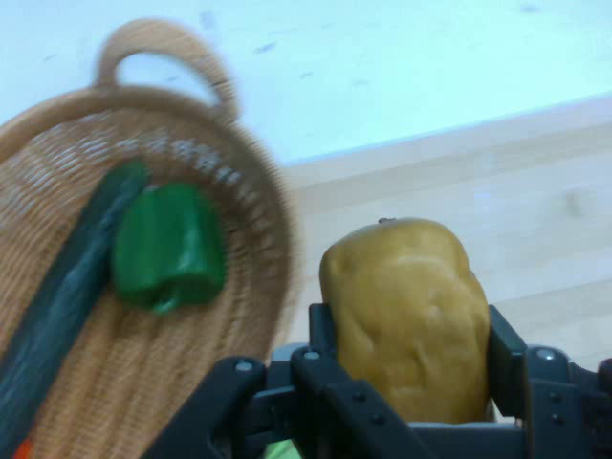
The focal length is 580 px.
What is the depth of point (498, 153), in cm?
45.4
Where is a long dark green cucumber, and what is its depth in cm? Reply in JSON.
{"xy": [57, 306], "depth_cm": 36.8}
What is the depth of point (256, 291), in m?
0.418
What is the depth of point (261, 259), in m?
0.419
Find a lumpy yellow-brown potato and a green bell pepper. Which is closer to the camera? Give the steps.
Lumpy yellow-brown potato: pixel (406, 316), depth ≈ 15.5 cm
Green bell pepper: pixel (168, 248), depth ≈ 37.2 cm
Compare the depths: 15.5 < 37.2
Answer: lumpy yellow-brown potato
